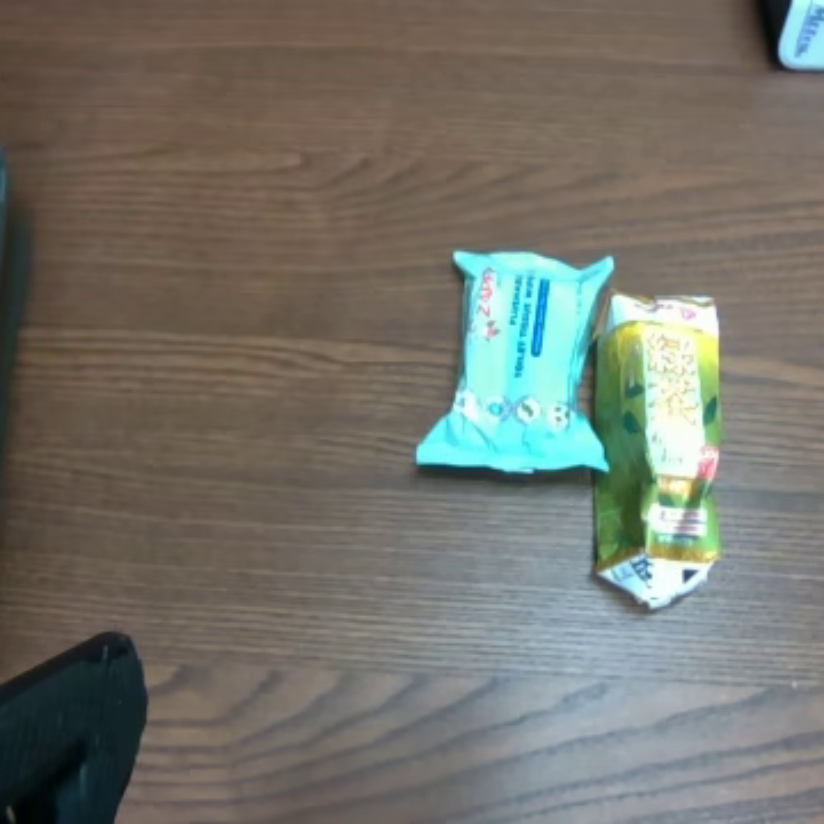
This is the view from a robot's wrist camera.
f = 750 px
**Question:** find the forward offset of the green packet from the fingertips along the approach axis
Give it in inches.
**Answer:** 8.5 inches.

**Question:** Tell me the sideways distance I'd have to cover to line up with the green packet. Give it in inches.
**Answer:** Right 2.3 inches.

